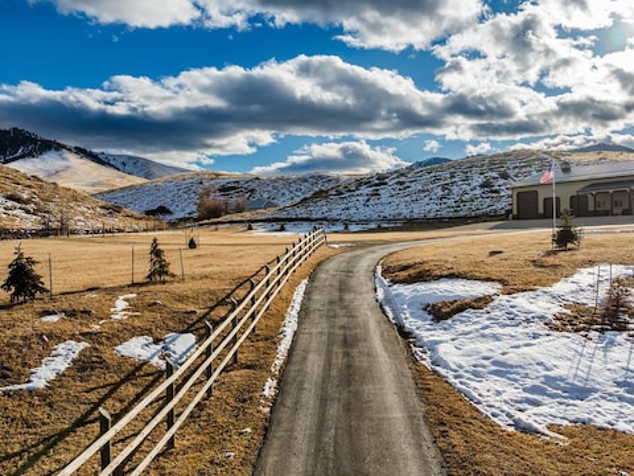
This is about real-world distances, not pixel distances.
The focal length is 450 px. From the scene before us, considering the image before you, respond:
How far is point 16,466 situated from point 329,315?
1048cm

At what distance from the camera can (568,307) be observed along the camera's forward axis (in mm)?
15464

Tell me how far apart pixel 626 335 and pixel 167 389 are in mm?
13237

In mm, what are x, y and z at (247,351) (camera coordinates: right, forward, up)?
(-2041, 13672, -3368)

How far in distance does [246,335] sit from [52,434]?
565cm

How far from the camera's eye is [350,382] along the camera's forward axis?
1128cm

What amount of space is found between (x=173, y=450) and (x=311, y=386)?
143 inches

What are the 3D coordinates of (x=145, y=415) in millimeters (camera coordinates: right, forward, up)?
(-3703, 10156, -3874)

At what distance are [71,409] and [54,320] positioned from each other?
4.90 m

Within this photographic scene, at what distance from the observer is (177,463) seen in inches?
320

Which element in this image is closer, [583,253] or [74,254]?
[583,253]

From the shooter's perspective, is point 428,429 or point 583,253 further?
point 583,253

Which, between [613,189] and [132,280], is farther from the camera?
[613,189]

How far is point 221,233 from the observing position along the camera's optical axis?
216 ft

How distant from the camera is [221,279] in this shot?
68.4 ft

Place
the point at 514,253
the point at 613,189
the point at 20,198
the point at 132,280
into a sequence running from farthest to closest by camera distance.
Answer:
1. the point at 20,198
2. the point at 613,189
3. the point at 514,253
4. the point at 132,280

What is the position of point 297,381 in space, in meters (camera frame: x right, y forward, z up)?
(-0.47, 11.52, -3.63)

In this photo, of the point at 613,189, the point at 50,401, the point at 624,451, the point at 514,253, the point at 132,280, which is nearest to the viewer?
the point at 624,451

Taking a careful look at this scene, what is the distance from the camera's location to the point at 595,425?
9338 millimetres

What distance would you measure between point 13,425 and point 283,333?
755cm

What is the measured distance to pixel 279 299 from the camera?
1859cm

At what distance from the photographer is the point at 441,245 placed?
32.9 m

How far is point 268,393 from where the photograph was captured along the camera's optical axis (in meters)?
11.0
